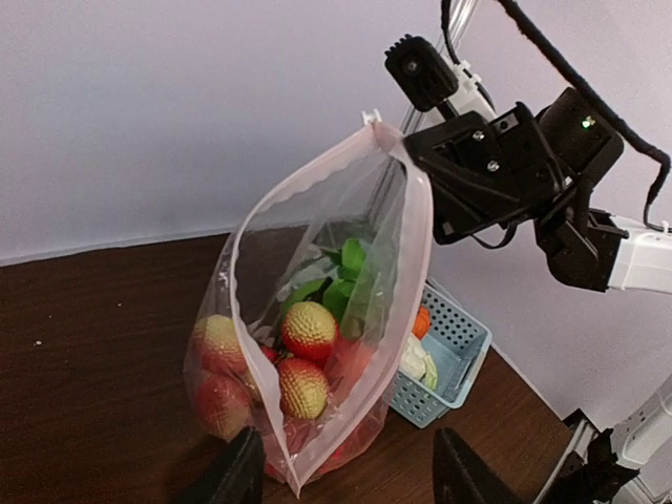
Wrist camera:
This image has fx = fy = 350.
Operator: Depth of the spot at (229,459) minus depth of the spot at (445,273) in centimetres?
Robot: approximately -72.9 centimeters
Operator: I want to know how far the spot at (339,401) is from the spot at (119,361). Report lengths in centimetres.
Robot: approximately 34.8 centimeters
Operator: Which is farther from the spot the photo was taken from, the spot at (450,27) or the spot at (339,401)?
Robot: the spot at (450,27)
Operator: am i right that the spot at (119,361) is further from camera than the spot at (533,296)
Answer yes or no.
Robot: no
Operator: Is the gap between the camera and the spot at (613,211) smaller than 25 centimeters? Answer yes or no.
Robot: no
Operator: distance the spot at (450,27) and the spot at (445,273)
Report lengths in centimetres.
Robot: approximately 58.1 centimeters
